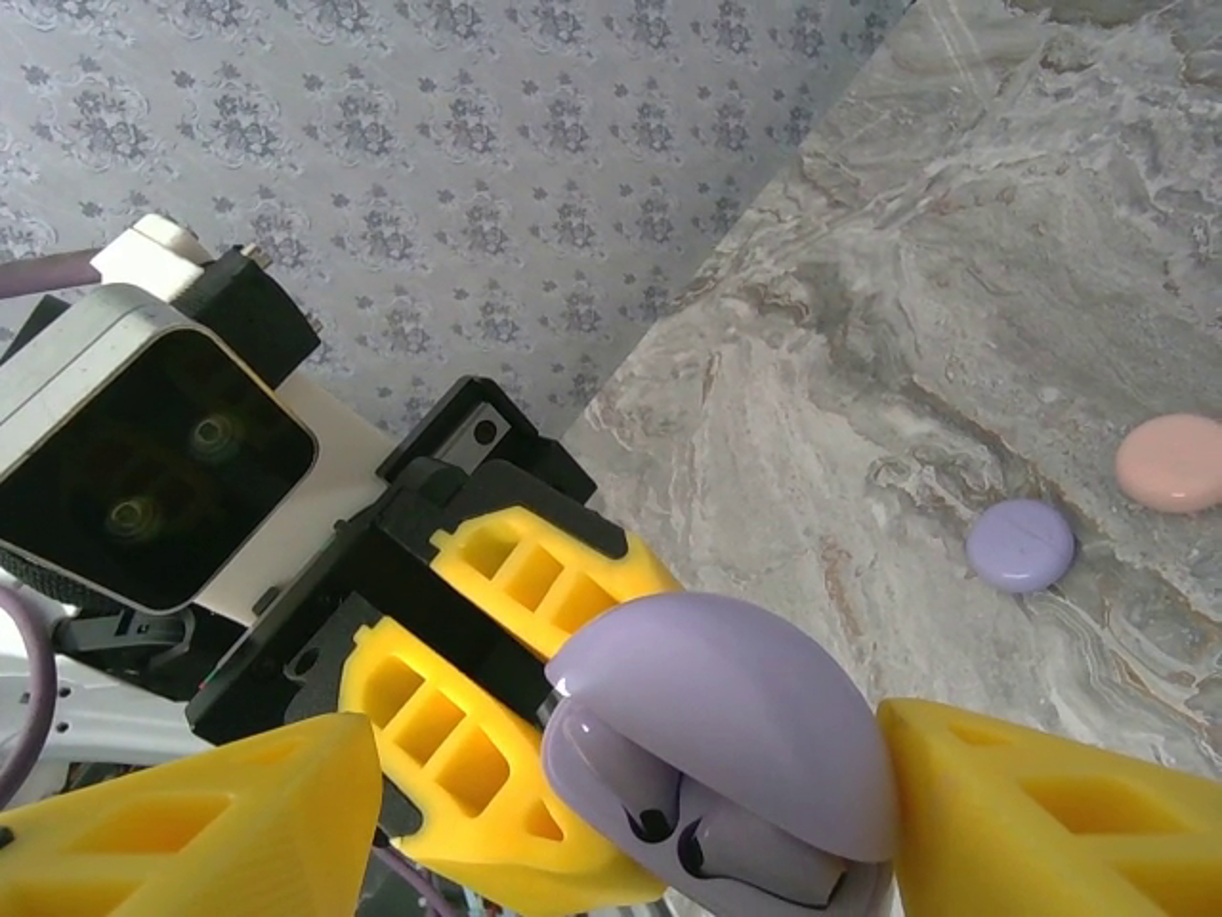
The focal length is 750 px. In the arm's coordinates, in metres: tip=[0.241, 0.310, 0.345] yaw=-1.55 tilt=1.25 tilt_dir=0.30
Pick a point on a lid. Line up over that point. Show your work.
Lid: pixel (737, 717)
Spot straight below the gripper: (621, 741)
Error right in the image ≈ 0.019 m
Error up in the image ≈ -0.001 m
Image right, in the arm's axes = (cos(yaw), sin(yaw)) = (cos(-1.55), sin(-1.55)) = (0.021, -1.000)
Image up, in the arm's axes = (-sin(yaw), cos(yaw)) = (1.000, 0.021)
Move = error right * image right + error up * image up = 0.019 * (0.021, -1.000) + (-0.001) * (1.000, 0.021) = (-0.001, -0.019) m
Goal = tip + move = (0.241, 0.310) + (-0.001, -0.019) = (0.240, 0.291) m
Distance to move = sqrt((-0.001)^2 + (-0.019)^2) = 0.019 m
Lined up already (within 0.02 m)? 0.019 < 0.02, so yes
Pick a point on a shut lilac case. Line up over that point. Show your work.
Shut lilac case: pixel (1022, 543)
Spot straight below the gripper: (621, 741)
Error right in the image ≈ 0.020 m
Error up in the image ≈ 0.176 m
Image right, in the arm's axes = (cos(yaw), sin(yaw)) = (cos(-1.55), sin(-1.55)) = (0.021, -1.000)
Image up, in the arm's axes = (-sin(yaw), cos(yaw)) = (1.000, 0.021)
Move = error right * image right + error up * image up = 0.020 * (0.021, -1.000) + 0.176 * (1.000, 0.021) = (0.176, -0.016) m
Goal = tip + move = (0.241, 0.310) + (0.176, -0.016) = (0.417, 0.294) m
Distance to move = sqrt(0.176^2 + (-0.016)^2) = 0.177 m
Lined up already (within 0.02 m)? 0.177 >= 0.02, so no
